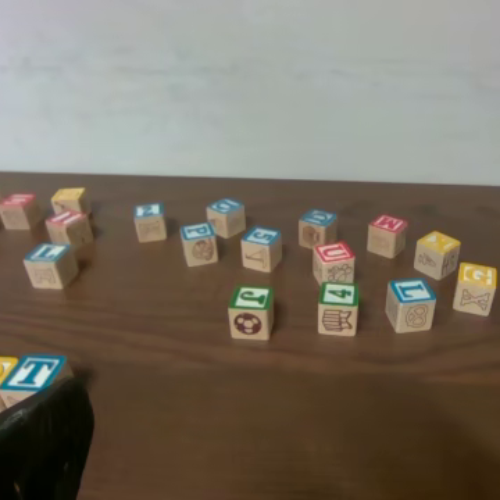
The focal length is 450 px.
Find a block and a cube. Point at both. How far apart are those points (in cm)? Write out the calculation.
Block: pixel (411, 300), depth ≈ 34.7 cm
Cube: pixel (339, 296), depth ≈ 35.3 cm
Offset in the image plane ≈ 5.5 cm
Depth offset = 35.3 − 34.7 = 0.6 cm
Distance = √(offset in the image plane² + depth offset²) = √(5.5² + 0.6²) = 5.5 cm
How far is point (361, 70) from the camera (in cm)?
55.5
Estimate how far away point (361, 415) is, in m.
0.29
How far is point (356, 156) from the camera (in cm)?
61.2
